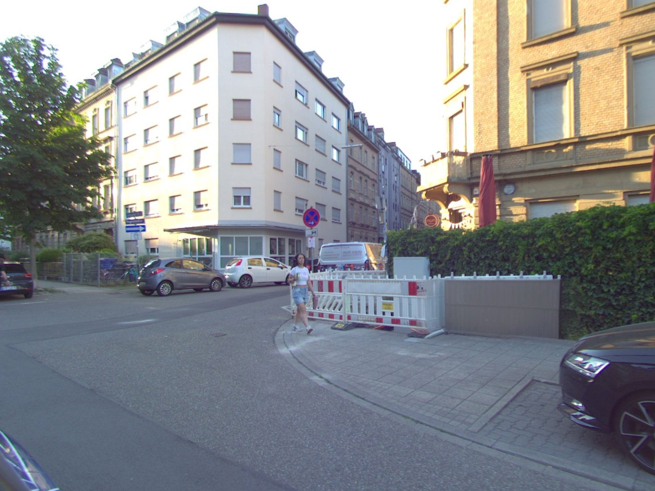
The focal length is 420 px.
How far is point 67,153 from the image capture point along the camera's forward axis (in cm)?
1879

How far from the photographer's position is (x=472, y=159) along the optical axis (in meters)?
15.6

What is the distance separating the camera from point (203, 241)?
27.9 metres

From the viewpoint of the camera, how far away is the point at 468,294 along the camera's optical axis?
7.34 metres

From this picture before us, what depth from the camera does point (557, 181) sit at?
1361cm

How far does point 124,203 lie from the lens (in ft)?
119

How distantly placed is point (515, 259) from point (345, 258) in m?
6.50

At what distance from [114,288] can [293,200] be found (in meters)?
13.4

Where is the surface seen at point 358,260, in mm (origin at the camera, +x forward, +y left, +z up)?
(13411, -989, -465)

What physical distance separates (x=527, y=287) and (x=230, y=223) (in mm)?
22131

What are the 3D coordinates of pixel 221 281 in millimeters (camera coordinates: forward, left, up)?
(18679, 4631, -1543)

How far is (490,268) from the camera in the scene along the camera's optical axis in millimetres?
8026

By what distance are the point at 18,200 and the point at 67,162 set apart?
3537 millimetres

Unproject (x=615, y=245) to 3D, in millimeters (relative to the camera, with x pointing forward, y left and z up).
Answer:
(6638, -4724, 5)

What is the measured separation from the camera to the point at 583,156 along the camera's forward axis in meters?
13.1

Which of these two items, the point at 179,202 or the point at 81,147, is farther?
the point at 179,202

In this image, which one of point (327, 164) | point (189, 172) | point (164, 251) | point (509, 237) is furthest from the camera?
point (327, 164)

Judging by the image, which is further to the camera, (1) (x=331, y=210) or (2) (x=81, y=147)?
(1) (x=331, y=210)

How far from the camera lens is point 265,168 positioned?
27330 millimetres

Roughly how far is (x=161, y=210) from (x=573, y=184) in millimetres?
27686

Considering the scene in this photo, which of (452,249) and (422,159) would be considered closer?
(452,249)

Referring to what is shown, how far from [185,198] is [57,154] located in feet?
37.0

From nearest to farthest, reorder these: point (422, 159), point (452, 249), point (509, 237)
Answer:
point (509, 237)
point (452, 249)
point (422, 159)
